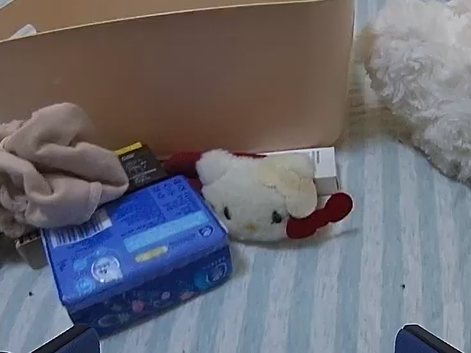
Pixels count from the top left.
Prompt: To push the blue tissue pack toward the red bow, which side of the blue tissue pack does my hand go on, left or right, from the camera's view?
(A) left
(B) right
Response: A

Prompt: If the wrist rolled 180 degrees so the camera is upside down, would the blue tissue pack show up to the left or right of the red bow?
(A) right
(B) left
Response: A

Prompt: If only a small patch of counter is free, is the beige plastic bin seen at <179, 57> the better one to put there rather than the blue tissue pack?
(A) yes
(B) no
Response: B

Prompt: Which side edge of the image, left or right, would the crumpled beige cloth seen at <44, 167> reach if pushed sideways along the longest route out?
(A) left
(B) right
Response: B

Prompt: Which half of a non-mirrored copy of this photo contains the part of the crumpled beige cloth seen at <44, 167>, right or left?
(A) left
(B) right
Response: A

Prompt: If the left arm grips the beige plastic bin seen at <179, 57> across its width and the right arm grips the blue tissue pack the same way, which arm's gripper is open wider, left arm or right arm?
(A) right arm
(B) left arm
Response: B

